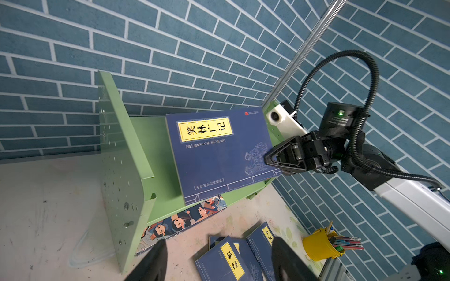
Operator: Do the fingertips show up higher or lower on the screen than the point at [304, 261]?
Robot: Higher
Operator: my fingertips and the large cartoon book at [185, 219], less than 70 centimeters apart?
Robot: Yep
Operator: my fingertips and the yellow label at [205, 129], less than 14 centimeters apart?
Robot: Nope
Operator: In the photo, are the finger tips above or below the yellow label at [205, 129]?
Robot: Below
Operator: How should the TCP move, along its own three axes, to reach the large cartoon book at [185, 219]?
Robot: Left by 7.3 centimeters; down by 19.9 centimeters; forward by 19.9 centimeters
